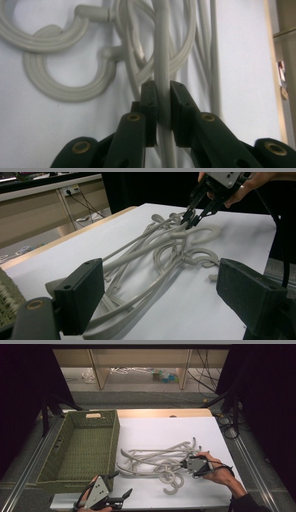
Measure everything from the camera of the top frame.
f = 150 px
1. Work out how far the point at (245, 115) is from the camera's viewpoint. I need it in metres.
0.255 metres
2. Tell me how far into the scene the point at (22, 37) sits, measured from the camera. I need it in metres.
0.106 metres
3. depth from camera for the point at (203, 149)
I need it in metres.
0.061 metres
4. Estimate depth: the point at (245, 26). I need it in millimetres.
302 millimetres
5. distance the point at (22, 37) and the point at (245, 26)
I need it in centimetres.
35.6 centimetres
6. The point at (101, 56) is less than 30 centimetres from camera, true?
Yes
